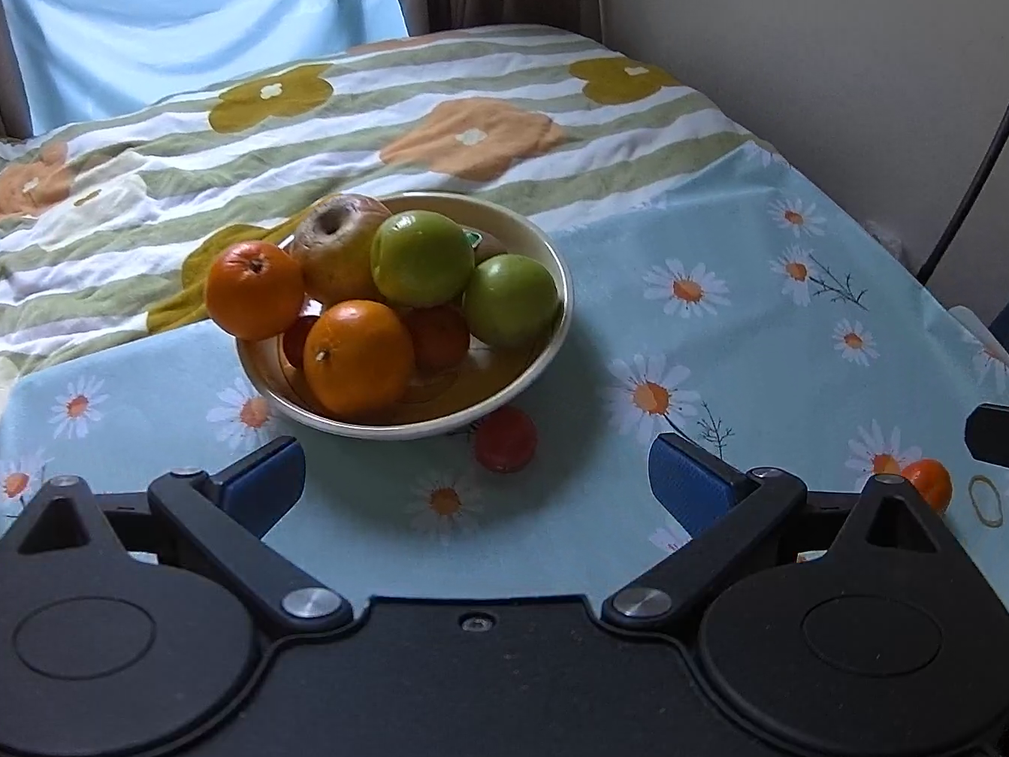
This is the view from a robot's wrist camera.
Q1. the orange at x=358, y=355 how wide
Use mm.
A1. 57

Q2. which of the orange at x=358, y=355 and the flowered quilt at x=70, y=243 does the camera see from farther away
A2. flowered quilt

